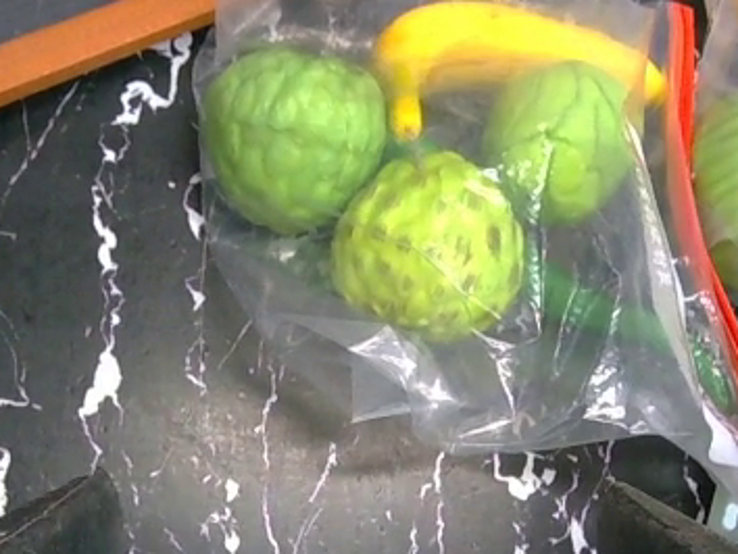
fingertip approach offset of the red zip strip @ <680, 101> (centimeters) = 26.4
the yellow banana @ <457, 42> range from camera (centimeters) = 33.8
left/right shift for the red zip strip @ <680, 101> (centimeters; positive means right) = 14.6
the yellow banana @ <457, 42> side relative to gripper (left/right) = right
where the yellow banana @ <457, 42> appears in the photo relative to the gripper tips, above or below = above
